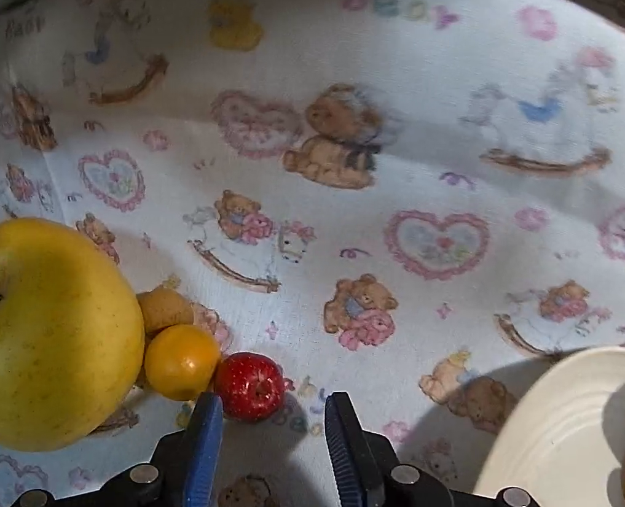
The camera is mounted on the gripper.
front-most of the point at (215,38), the point at (200,309): The point at (215,38)
real distance the point at (109,452) to the point at (316,347): 96 millimeters
estimated 3D distance, the point at (200,309) to the point at (477,469): 136 millimeters
distance the point at (450,157) to the point at (215,38): 74 millimeters
the point at (450,157) camera range: 103 millimeters
the point at (109,452) distance from lens: 115 millimeters
the point at (440,470) or the point at (316,347) in front: The point at (440,470)
